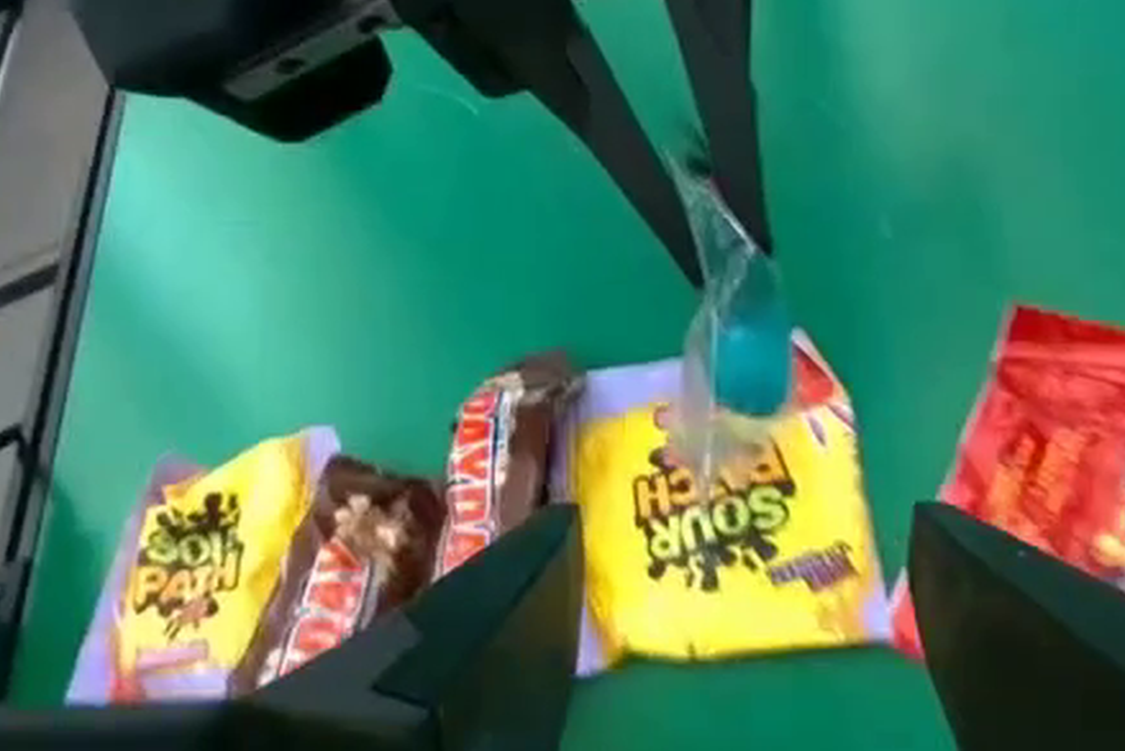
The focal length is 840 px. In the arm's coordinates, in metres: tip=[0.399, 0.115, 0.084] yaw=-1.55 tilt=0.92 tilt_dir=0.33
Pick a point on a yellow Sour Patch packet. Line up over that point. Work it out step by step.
Yellow Sour Patch packet: pixel (708, 529)
Where the gripper would land: (858, 674)
Gap right in the image ≈ -0.030 m
Gap up in the image ≈ 0.035 m
Image right, in the arm's axes = (cos(yaw), sin(yaw)) = (cos(-1.55), sin(-1.55)) = (0.021, -1.000)
Image up, in the arm's axes = (-sin(yaw), cos(yaw)) = (1.000, 0.021)
Move = gap right × image right + gap up × image up = -0.030 × (0.021, -1.000) + 0.035 × (1.000, 0.021) = (0.034, 0.031) m
Goal = tip + move = (0.399, 0.115) + (0.034, 0.031) = (0.433, 0.146) m
Distance to move = √(0.034² + 0.031²) = 0.046 m
Already lined up (within 0.02 m)? 0.046 ≥ 0.02, so no
